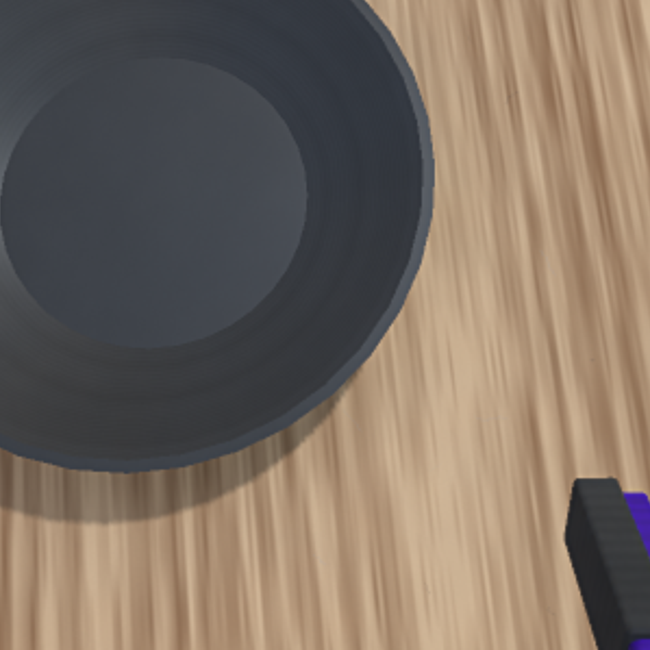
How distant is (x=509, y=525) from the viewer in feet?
0.71

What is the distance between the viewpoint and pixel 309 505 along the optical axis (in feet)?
0.72

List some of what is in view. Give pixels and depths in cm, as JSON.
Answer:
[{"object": "plate", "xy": [135, 190], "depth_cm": 23.4}]

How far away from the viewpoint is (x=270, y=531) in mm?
219

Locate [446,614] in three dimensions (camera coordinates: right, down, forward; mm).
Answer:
(31, 73, 214)

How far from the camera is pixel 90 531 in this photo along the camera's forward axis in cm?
22.0

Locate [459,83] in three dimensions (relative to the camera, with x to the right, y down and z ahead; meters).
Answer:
(0.039, -0.069, 0.243)

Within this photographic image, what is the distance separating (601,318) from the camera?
8.99 inches

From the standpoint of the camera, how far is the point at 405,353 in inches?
8.96

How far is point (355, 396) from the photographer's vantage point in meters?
0.23

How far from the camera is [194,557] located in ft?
0.71

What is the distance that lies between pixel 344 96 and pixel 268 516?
0.11m
